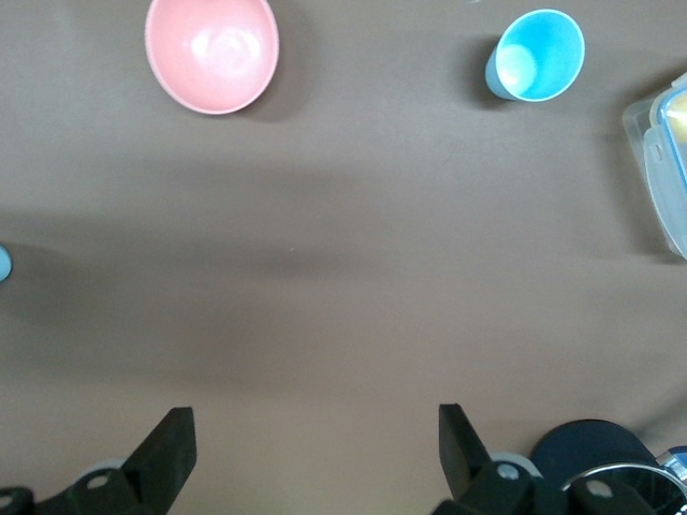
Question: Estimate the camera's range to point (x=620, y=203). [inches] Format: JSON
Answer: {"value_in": 18.9}

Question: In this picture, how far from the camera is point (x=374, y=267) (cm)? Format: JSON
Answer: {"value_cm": 52.3}

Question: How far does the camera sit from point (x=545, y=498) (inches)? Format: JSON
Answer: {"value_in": 3.9}

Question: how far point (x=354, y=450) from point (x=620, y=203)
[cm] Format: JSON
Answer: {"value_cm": 47.6}

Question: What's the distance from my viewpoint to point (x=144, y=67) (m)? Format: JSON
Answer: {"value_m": 0.478}

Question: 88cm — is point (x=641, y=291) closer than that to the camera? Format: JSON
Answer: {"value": true}

